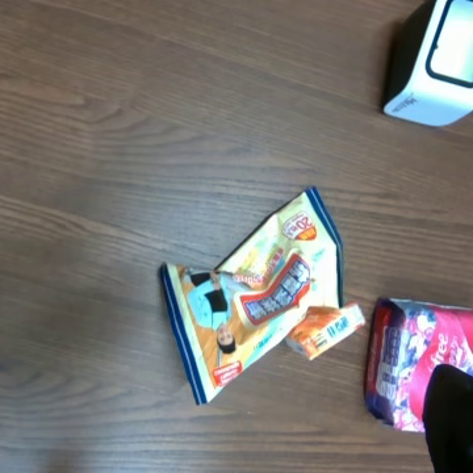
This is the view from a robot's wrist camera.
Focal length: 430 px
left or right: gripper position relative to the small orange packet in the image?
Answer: left
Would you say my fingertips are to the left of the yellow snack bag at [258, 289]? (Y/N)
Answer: Y
